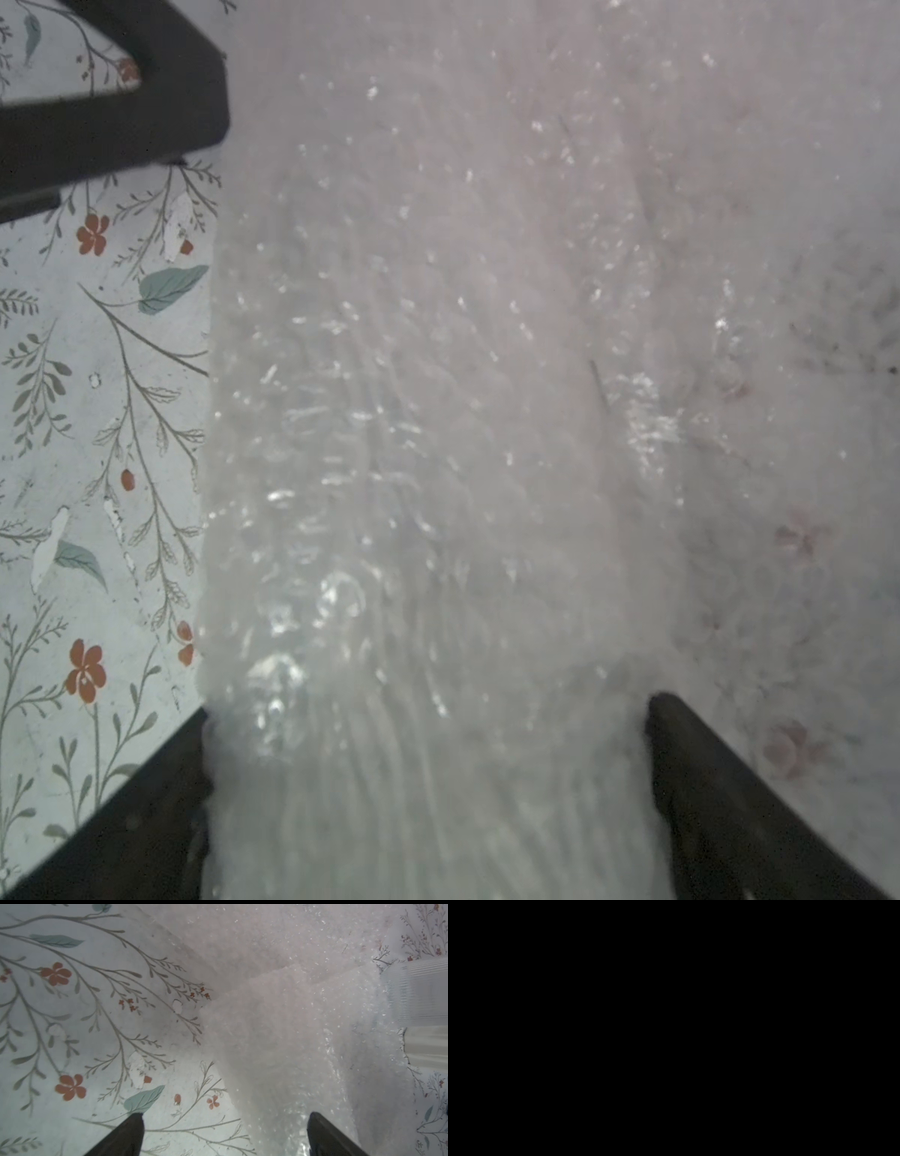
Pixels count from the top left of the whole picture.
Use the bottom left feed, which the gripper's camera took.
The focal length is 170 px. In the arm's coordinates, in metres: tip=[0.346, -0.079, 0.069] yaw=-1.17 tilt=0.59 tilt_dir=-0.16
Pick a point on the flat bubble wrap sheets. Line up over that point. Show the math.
Flat bubble wrap sheets: pixel (275, 937)
Spot straight below the gripper: (208, 1085)
Error right in the image ~ 0.066 m
Error up in the image ~ 0.133 m
Image right, in the arm's axes = (cos(yaw), sin(yaw)) = (cos(-1.17), sin(-1.17)) = (0.390, -0.921)
Image up, in the arm's axes = (-sin(yaw), cos(yaw)) = (0.921, 0.390)
Move = error right * image right + error up * image up = 0.066 * (0.390, -0.921) + 0.133 * (0.921, 0.390) = (0.148, -0.009) m
Goal = tip + move = (0.346, -0.079) + (0.148, -0.009) = (0.494, -0.088) m
Length of the move = sqrt(0.148**2 + (-0.009)**2) = 0.148 m
Lined up already (within 0.02 m)? 0.148 >= 0.02, so no
